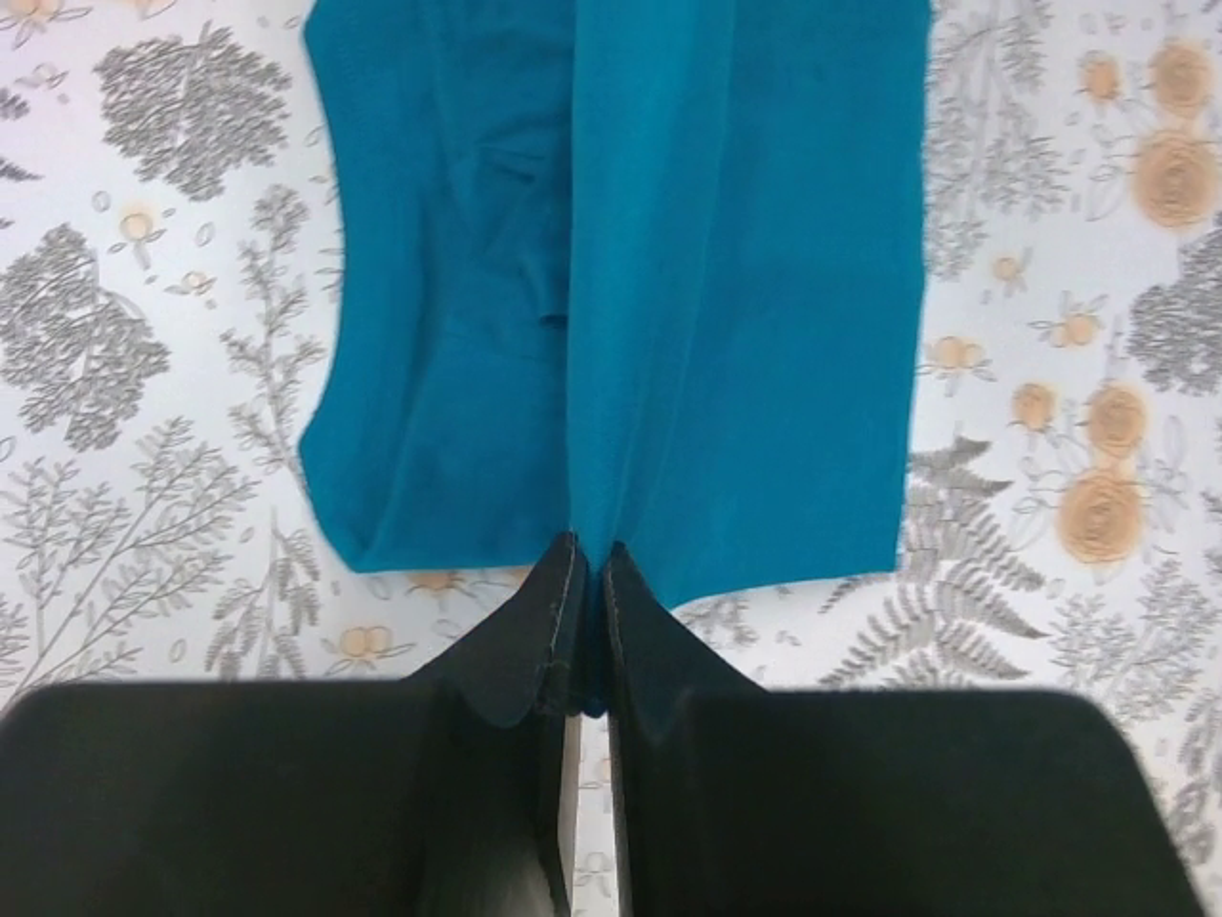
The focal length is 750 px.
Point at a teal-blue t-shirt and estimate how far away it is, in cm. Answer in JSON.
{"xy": [600, 383], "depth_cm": 14.8}
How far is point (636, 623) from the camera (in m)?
0.098
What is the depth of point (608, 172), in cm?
14.8
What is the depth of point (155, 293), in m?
0.257
